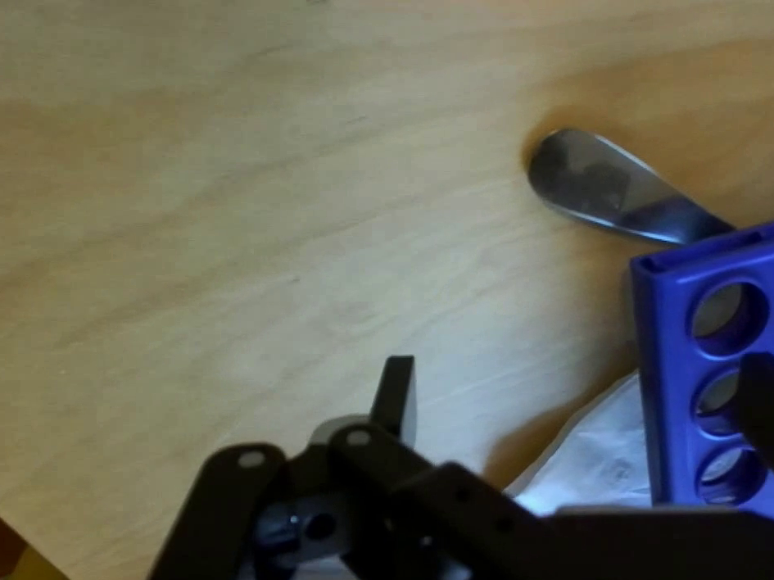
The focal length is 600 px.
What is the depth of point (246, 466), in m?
0.103
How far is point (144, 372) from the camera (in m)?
0.204
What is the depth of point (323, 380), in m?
0.217
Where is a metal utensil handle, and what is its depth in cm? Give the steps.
Pixel: (611, 184)
Endpoints: (615, 229), (647, 165)
Size in pixels = sqrt((647 - 615)^2 + (229 - 165)^2) = 72 px
Actual size ≈ 2.3 cm
Depth = focal length * actual size / size in pixels = 600 * 2.3 / 72 = 19.2 cm
